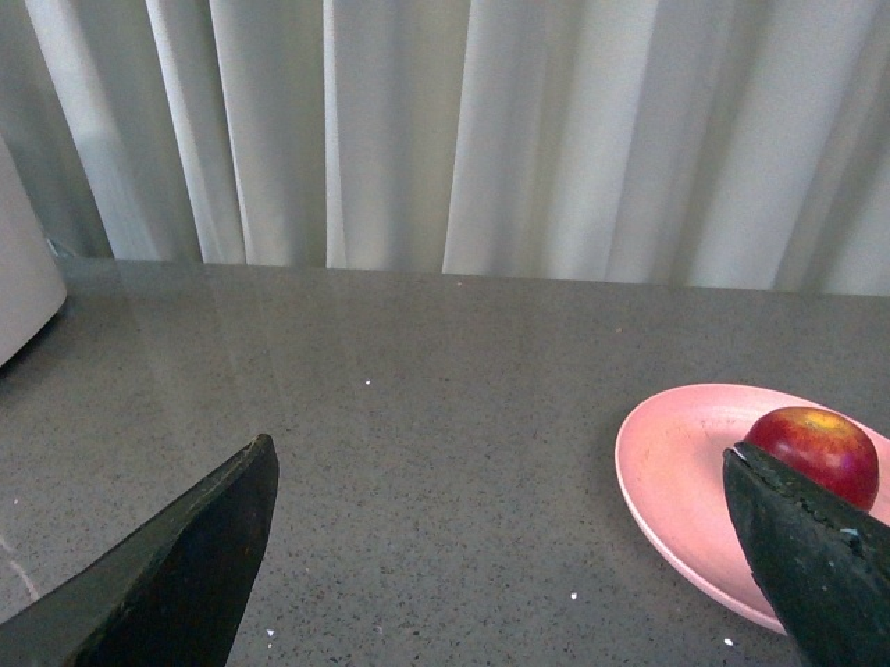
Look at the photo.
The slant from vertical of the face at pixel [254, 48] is 7 deg.
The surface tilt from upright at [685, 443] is 87 deg.
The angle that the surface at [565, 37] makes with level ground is 80 deg.
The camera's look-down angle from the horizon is 31 deg.
